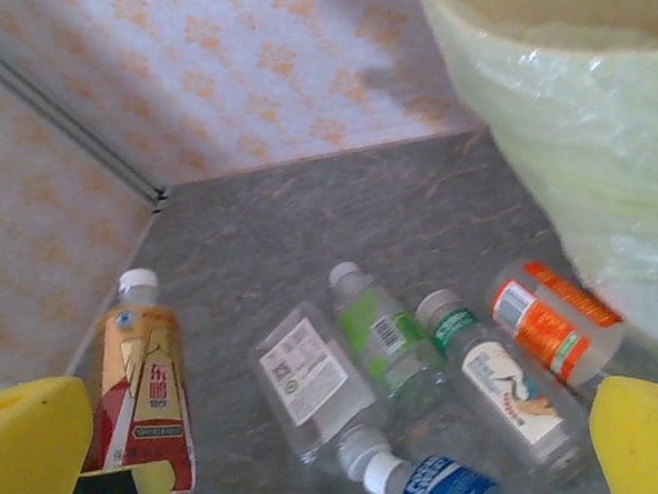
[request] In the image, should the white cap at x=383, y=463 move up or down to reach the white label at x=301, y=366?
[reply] Up
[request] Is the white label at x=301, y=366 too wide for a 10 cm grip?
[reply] No
